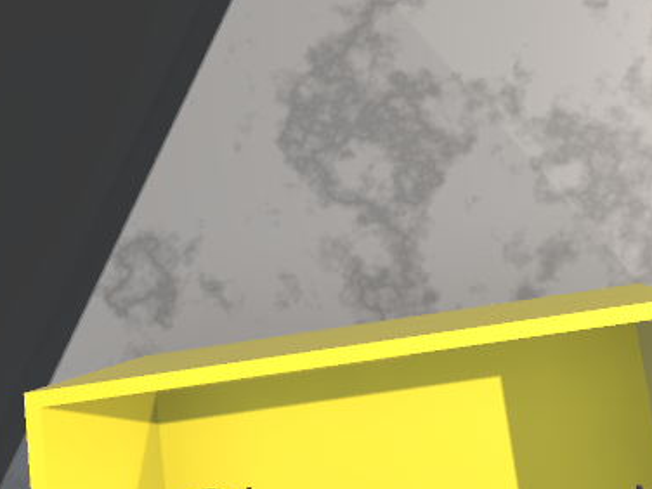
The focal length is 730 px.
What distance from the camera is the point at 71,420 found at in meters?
0.259

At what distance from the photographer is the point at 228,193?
31.2 centimetres

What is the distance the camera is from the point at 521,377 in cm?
28.0

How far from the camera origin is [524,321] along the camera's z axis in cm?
20.9

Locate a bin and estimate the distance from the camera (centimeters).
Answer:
(399, 434), 29.1 centimeters

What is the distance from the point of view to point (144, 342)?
1.048 ft
